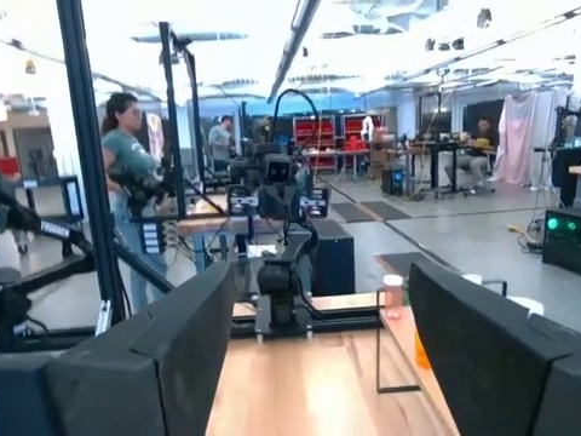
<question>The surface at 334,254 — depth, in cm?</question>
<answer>It's about 272 cm away.</answer>
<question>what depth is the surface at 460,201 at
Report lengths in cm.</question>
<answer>Somewhere near 582 cm.</answer>
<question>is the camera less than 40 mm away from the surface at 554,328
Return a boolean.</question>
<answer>false</answer>
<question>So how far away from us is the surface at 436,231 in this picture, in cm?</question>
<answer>Approximately 462 cm.</answer>
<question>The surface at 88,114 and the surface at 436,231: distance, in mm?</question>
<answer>About 4426 mm, straight-line.</answer>
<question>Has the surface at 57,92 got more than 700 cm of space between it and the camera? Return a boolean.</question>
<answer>false</answer>
